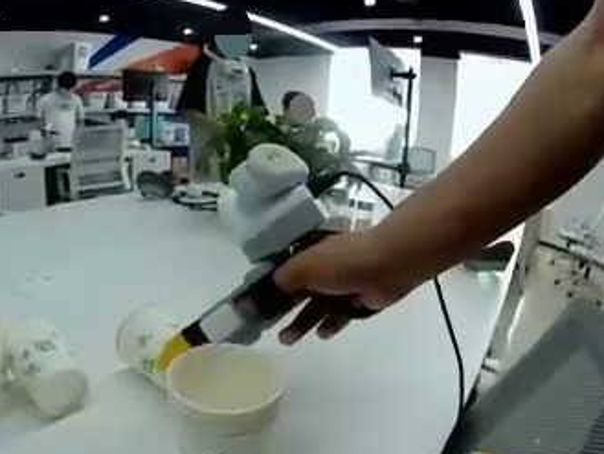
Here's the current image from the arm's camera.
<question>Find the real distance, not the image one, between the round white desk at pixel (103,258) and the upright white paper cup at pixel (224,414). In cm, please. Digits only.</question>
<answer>57.4</answer>
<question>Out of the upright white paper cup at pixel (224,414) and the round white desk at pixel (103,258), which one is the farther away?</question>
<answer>round white desk</answer>
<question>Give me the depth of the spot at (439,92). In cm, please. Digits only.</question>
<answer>542.4</answer>
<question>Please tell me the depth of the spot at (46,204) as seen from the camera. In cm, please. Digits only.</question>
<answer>266.5</answer>
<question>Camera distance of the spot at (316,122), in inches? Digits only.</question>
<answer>36.8</answer>
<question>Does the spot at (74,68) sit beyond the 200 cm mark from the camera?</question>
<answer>yes</answer>
